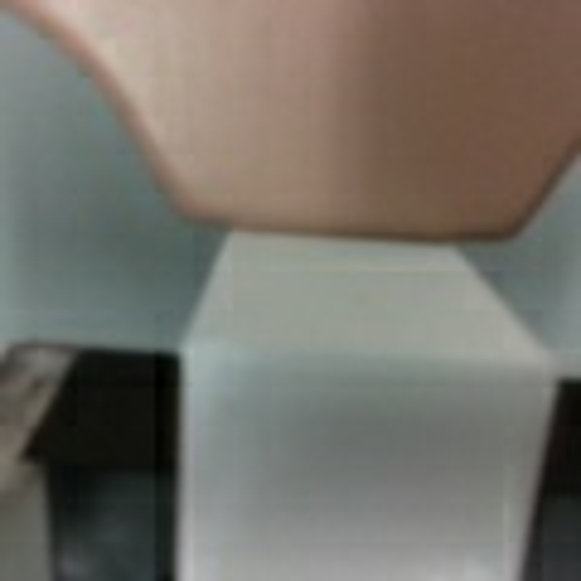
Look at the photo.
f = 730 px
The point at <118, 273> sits 15.7 centimetres from the camera.
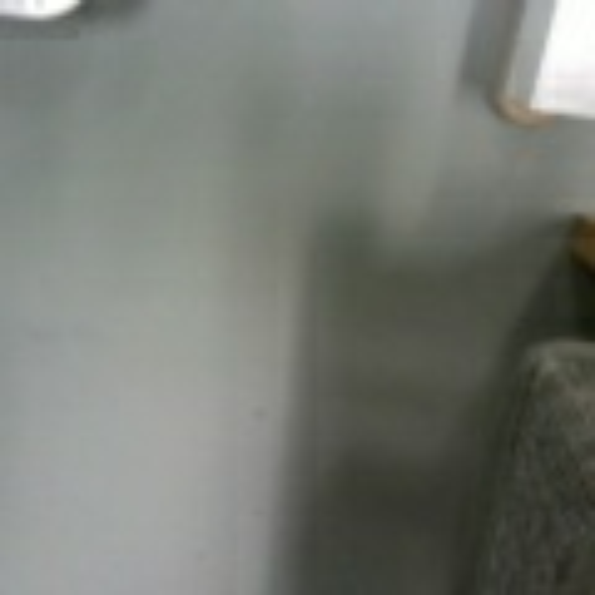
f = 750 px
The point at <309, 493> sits 29.4 centimetres from the camera.
